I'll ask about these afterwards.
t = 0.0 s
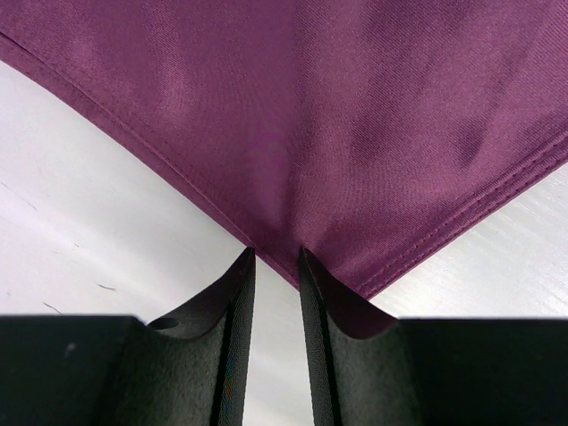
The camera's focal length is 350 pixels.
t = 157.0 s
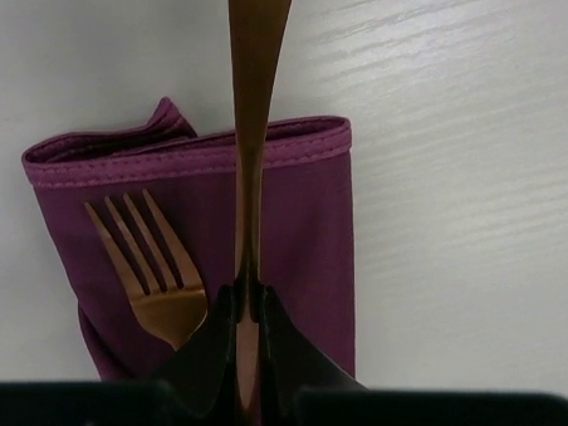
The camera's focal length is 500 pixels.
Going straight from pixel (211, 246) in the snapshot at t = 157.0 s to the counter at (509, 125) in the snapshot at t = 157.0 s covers 4.0 in.
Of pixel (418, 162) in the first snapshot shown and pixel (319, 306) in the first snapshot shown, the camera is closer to pixel (319, 306) in the first snapshot shown.
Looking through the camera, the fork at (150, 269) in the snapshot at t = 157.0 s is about 6.2 in away.
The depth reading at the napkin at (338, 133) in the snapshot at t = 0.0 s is 4.9 in.
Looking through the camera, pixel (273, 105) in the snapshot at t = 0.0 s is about 4.9 in away.
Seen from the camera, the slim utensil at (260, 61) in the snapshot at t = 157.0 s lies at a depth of 4.5 in.
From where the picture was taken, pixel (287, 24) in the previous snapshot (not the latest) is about 4.4 in away.
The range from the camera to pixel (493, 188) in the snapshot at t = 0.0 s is 4.8 in.
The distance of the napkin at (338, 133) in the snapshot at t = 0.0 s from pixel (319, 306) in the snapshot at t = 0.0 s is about 2.5 in.
